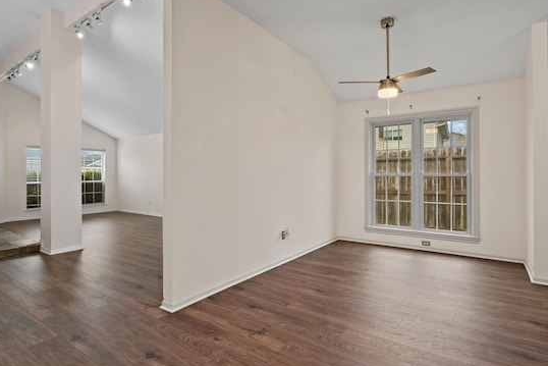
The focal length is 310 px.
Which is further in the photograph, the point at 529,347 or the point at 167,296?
the point at 167,296

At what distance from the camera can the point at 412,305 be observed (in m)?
2.93

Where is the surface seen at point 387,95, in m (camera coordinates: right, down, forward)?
(1.22, -0.94, 3.32)

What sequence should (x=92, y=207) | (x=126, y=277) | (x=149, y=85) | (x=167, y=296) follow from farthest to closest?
(x=92, y=207) > (x=149, y=85) > (x=126, y=277) > (x=167, y=296)

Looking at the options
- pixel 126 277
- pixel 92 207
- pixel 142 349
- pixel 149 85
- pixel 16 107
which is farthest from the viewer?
pixel 92 207

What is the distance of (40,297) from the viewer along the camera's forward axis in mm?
3022

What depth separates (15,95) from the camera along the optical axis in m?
7.38

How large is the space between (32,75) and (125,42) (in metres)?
3.54

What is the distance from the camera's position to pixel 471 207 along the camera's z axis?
4758mm

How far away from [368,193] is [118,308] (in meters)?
4.18

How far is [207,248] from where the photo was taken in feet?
10.1

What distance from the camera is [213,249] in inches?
124

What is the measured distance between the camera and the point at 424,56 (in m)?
4.13

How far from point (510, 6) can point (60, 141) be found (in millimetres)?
5897

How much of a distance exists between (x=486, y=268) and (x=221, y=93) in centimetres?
395

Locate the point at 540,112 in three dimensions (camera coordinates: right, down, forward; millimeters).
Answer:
(2900, -770, 3401)

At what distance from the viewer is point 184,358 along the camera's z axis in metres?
2.06

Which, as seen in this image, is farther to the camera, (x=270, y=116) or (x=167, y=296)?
(x=270, y=116)

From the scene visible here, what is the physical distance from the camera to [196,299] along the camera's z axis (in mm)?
2961

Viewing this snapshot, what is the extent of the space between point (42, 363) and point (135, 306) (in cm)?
87

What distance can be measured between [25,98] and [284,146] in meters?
7.28

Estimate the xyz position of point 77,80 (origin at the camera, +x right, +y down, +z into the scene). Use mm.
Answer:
(-3048, -1604, 4765)

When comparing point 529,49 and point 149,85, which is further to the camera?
point 149,85
